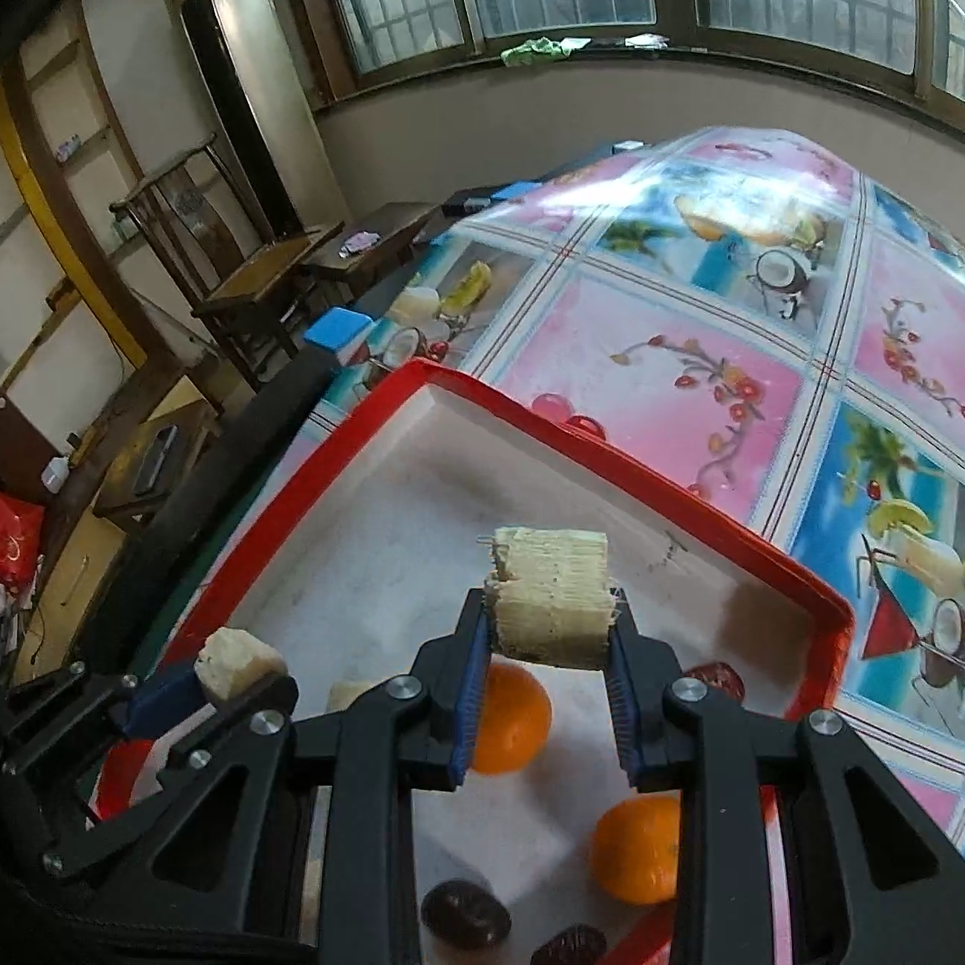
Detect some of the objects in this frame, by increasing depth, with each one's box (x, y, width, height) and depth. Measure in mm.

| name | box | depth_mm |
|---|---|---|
| orange fruit | [589, 794, 92, 111] | 90 |
| orange fruit | [472, 662, 80, 112] | 116 |
| dark brown date | [684, 661, 61, 43] | 124 |
| white tray with red rim | [165, 361, 687, 604] | 172 |
| blue box | [304, 307, 70, 46] | 225 |
| wooden chair | [110, 134, 230, 256] | 962 |
| wooden stool | [302, 202, 136, 99] | 996 |

